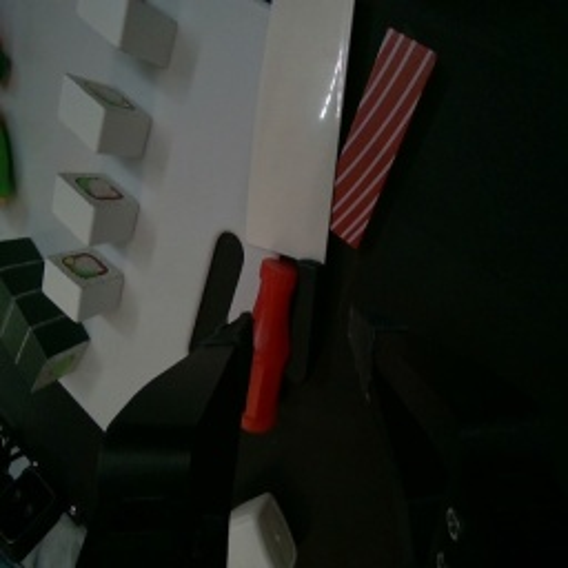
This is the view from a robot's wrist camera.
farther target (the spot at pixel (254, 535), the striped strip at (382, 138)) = The spot at pixel (254, 535).
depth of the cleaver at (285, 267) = 0.19 metres.
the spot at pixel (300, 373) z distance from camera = 0.19 metres.
